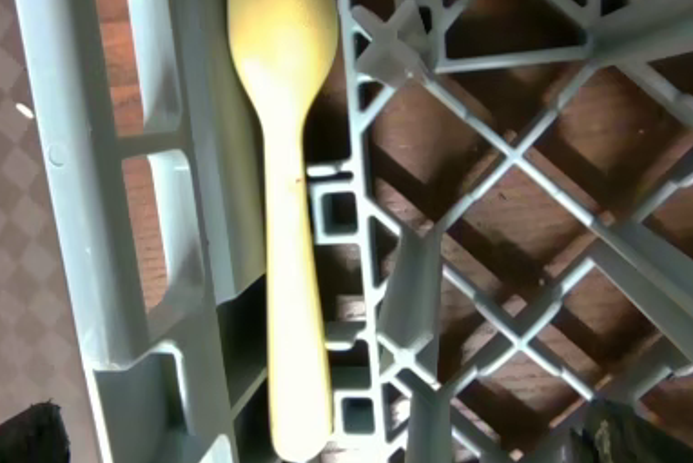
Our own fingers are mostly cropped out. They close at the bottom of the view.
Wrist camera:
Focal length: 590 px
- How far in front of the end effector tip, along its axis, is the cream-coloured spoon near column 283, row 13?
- 86 millimetres.
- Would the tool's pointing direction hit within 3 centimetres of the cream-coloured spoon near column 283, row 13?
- No.
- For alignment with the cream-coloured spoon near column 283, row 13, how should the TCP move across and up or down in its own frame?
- Left by 8 millimetres, up by 61 millimetres.
